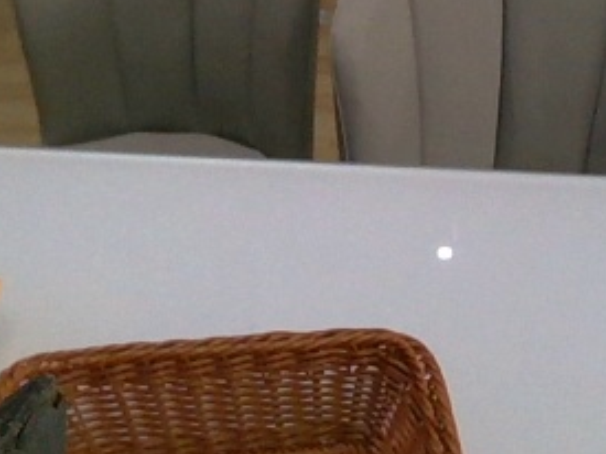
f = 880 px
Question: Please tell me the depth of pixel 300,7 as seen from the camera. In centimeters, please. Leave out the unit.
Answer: 110.2

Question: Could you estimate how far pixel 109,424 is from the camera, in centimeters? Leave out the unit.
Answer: 51.2

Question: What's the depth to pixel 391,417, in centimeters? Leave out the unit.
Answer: 50.5

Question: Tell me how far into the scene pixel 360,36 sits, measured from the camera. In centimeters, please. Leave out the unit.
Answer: 94.1

